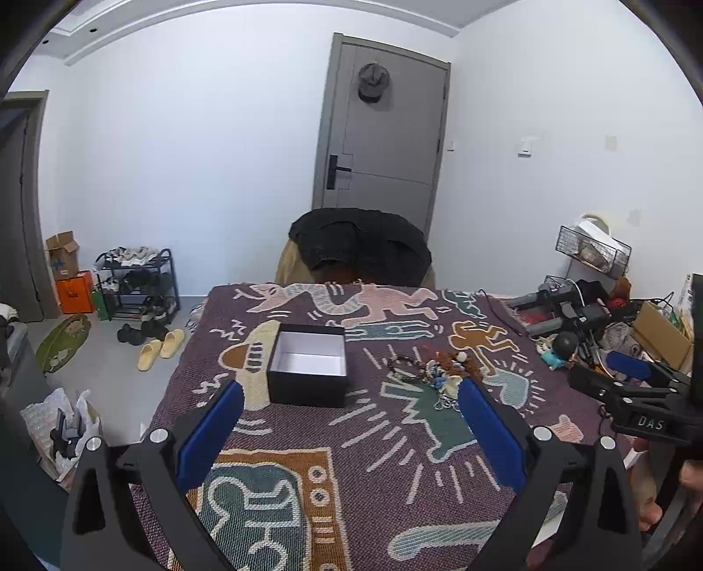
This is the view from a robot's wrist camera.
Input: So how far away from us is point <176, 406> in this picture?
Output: 29.0 centimetres
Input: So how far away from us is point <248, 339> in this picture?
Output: 46.1 centimetres
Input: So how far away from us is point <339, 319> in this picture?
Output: 56.5 centimetres
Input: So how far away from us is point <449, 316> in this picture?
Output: 62.4 centimetres
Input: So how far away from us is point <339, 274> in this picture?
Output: 81.2 centimetres
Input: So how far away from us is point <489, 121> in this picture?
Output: 115.1 centimetres
